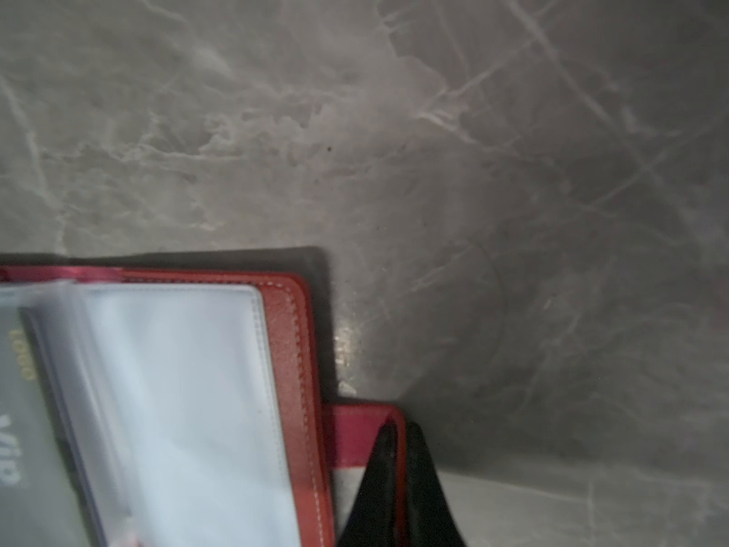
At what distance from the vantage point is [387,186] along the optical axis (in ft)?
0.26

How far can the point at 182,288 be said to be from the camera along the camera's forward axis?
9.6cm

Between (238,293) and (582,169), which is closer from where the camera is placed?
(582,169)

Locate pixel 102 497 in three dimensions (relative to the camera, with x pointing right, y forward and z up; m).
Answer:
(-0.092, 0.123, -0.074)

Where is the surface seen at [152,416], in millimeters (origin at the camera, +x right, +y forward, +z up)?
(-67, 109, -43)

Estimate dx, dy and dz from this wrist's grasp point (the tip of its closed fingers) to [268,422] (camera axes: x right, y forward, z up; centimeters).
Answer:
(-3.9, 0.7, 0.4)

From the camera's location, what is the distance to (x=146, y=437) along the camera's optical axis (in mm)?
111

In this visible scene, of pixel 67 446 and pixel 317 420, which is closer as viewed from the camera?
pixel 317 420

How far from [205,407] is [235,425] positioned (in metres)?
0.01

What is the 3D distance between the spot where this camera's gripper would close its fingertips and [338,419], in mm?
18

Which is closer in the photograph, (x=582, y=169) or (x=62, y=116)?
(x=582, y=169)

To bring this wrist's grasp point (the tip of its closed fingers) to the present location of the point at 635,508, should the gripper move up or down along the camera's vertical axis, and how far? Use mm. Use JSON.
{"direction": "down", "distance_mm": 19}

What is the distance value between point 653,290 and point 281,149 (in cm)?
10.1

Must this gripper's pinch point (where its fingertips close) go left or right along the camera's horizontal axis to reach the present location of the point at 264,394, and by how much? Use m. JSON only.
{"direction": "left", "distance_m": 0.040}

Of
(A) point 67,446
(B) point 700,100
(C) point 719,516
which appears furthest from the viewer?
(A) point 67,446

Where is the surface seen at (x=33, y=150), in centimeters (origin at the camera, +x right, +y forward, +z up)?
(-9.4, 9.9, 3.3)

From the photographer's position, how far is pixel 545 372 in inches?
3.23

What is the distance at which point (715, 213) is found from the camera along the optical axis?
0.208ft

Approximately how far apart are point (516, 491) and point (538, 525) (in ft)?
0.05

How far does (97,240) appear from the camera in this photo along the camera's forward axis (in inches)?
3.99

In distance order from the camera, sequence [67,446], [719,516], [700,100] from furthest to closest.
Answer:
[67,446] → [719,516] → [700,100]

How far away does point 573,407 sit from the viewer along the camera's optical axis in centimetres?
8.3

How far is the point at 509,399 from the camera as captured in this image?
0.283 ft

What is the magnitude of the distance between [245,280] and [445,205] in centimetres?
5.9

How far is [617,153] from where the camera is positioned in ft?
0.21

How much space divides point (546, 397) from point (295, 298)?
76mm

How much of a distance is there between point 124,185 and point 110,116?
0.67 inches
